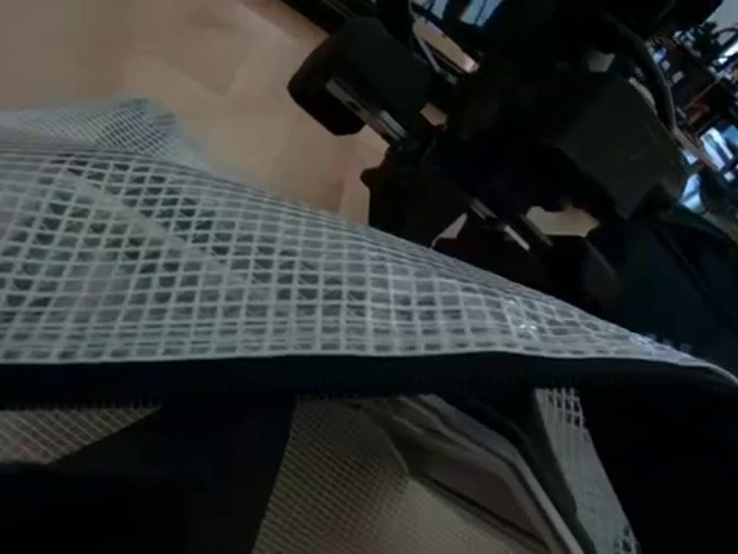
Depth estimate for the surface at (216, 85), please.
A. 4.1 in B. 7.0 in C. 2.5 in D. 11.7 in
D
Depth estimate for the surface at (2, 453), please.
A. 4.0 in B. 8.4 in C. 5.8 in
C
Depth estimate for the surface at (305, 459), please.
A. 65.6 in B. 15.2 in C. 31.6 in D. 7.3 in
D
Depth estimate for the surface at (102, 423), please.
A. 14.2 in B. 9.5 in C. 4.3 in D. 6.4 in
D
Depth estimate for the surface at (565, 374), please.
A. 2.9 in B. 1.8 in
A
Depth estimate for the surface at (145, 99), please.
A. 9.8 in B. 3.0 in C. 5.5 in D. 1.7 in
A
